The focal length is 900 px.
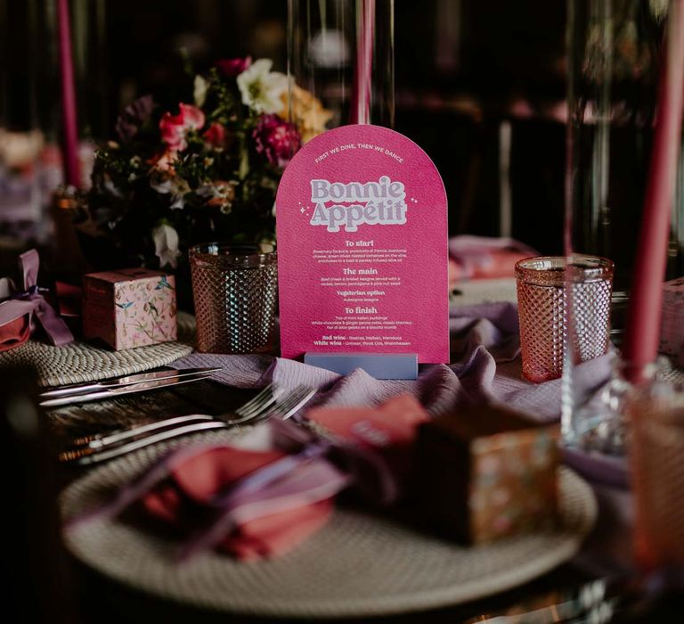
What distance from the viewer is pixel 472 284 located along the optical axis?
1522 millimetres

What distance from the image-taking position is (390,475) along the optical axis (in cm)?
64

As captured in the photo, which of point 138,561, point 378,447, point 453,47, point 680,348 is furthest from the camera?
point 453,47

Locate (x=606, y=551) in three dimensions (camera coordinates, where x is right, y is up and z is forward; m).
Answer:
(0.18, -0.16, 0.59)

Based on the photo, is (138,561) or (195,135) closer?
(138,561)

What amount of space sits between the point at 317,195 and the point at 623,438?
0.44 meters

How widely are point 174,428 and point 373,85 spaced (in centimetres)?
49

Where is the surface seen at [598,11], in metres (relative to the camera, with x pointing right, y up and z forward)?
(0.24, 0.28, 0.83)

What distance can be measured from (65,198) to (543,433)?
1.30 metres

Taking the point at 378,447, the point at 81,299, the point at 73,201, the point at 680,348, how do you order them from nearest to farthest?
1. the point at 378,447
2. the point at 680,348
3. the point at 81,299
4. the point at 73,201

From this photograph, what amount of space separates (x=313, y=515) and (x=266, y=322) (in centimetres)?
53

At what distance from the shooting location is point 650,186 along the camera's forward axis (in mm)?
673

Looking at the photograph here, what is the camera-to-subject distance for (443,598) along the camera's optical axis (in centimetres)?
53

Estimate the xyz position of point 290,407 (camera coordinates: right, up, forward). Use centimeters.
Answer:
(-5, -9, 89)

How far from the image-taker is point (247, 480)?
0.61 meters

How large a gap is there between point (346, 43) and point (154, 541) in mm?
707

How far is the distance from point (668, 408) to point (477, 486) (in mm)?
146

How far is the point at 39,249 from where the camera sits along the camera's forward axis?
76.1 inches

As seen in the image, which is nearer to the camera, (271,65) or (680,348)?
(680,348)

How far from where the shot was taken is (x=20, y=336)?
112 cm

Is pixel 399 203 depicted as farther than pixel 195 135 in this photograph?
No

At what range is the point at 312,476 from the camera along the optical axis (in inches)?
24.6

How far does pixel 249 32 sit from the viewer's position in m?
7.92
